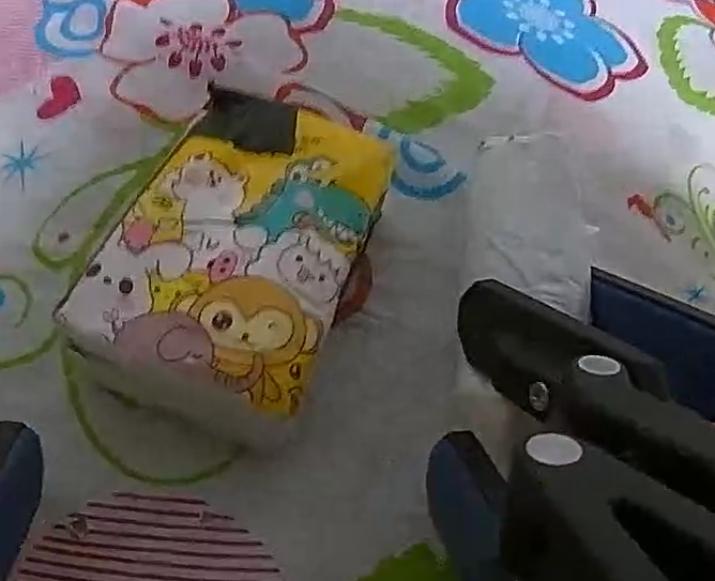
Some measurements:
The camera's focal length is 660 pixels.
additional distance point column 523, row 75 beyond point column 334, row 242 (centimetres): 7.5
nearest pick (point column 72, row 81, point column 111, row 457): point column 111, row 457
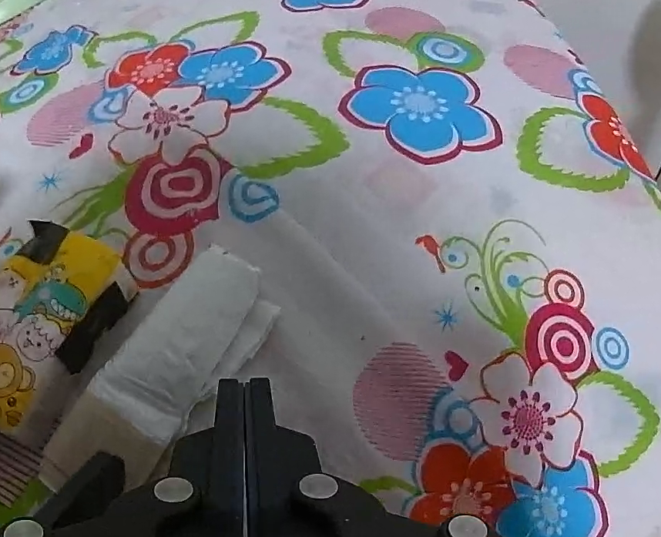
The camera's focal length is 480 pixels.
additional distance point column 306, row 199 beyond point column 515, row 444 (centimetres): 5.9
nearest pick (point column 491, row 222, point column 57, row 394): point column 57, row 394
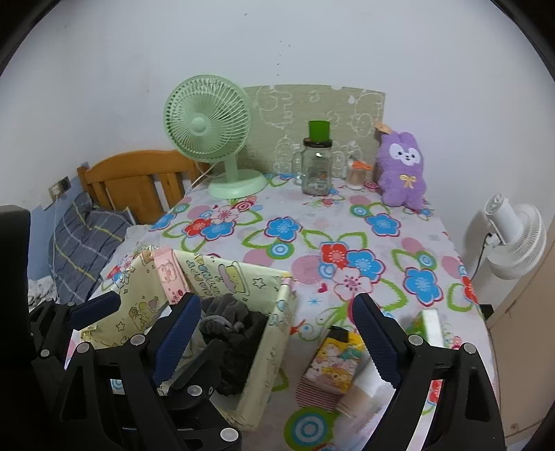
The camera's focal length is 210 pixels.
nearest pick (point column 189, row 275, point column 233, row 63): point column 189, row 275
